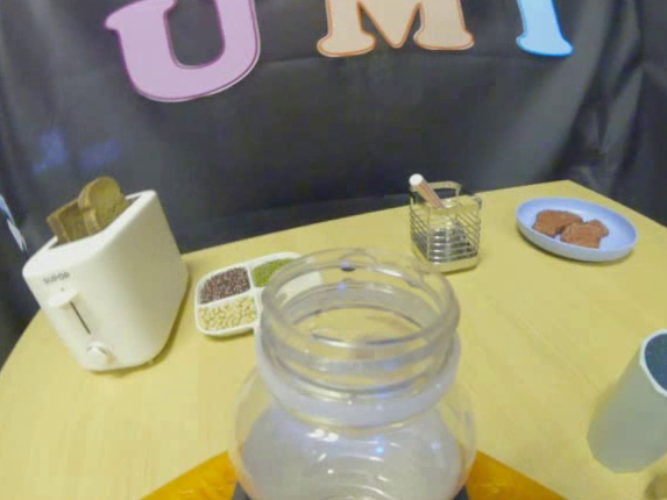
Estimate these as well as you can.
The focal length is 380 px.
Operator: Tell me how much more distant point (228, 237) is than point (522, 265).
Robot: ~29.1 cm
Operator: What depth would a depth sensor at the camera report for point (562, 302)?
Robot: ~38.5 cm
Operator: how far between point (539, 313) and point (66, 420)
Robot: ~53.6 cm
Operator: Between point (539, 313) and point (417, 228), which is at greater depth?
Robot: Point (417, 228)
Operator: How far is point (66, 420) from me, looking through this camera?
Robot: ~29.1 cm
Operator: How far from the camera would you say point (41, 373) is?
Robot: ~37.0 cm
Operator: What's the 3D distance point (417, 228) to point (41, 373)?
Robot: ~55.4 cm
